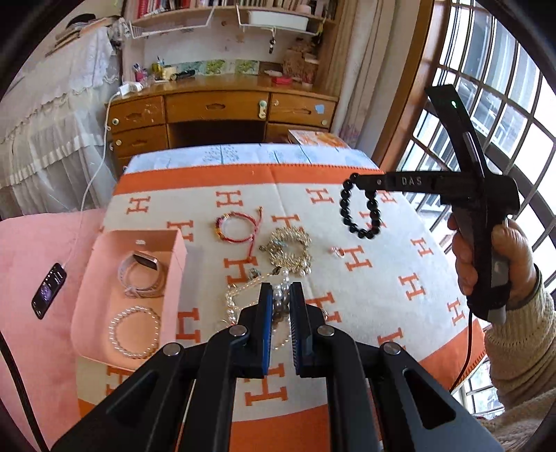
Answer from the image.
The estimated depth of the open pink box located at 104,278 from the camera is 22.4 cm.
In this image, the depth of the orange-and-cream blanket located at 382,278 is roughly 30.1 cm.
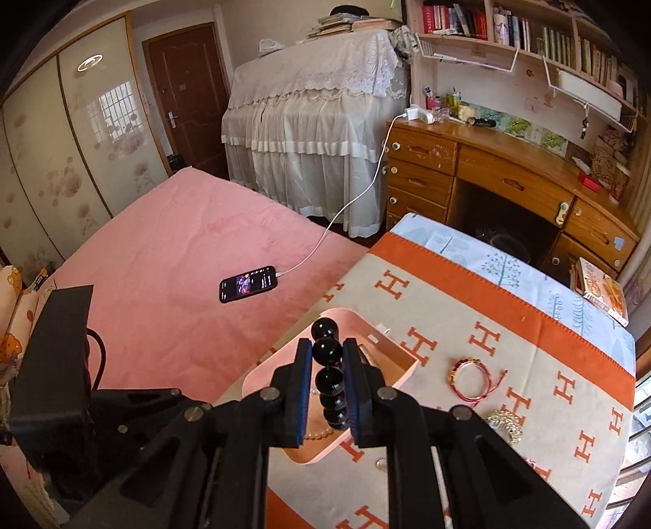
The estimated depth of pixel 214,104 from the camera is 223.0 cm.
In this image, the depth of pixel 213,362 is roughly 47.8 cm.
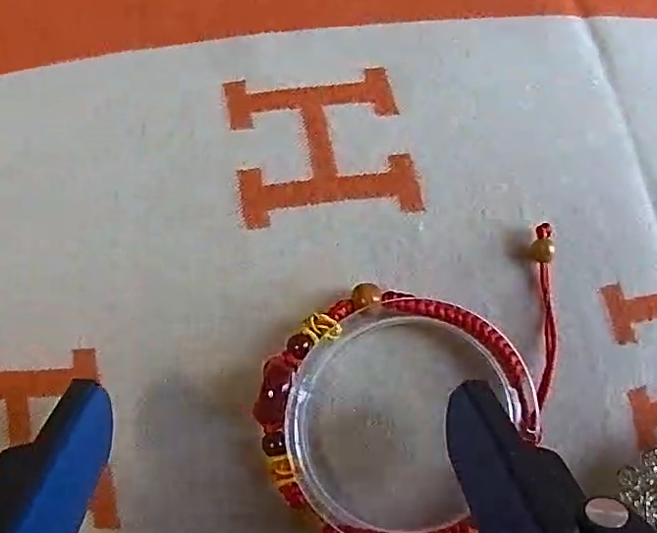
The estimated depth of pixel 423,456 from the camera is 13.4 cm.
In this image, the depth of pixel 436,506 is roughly 13.1 cm.
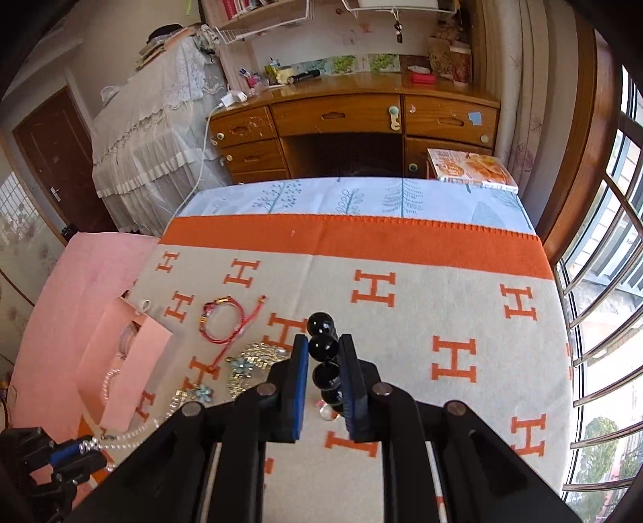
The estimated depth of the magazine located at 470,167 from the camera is 53.3 cm.
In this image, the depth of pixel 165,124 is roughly 84.8 cm.
